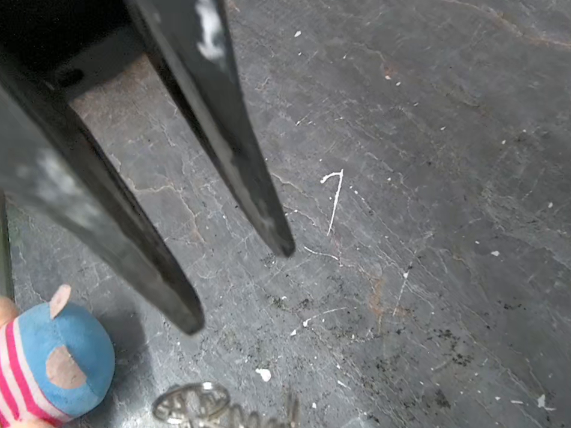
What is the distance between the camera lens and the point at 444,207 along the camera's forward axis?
0.369m

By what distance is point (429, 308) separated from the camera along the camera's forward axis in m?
0.326

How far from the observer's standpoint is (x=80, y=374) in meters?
0.278

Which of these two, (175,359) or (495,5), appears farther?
(495,5)

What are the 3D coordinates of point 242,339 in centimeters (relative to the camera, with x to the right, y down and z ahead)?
(-3.6, 9.9, 33.2)

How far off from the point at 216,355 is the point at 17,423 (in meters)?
0.140

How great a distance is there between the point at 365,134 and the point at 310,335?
0.205 m

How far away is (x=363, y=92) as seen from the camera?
1.477 feet

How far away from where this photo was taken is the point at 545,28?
0.462 metres

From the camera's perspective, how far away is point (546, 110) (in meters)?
0.407

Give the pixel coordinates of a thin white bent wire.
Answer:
(335,203)

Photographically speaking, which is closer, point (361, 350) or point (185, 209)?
point (361, 350)

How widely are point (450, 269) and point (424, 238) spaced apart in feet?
0.110

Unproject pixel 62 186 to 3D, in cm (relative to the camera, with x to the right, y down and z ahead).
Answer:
(-4.2, -0.5, 7.7)

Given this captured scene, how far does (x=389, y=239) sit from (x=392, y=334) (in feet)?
0.267

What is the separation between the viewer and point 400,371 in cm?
30.4

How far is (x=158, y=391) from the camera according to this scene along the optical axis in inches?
12.63

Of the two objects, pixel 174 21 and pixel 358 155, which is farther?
pixel 358 155
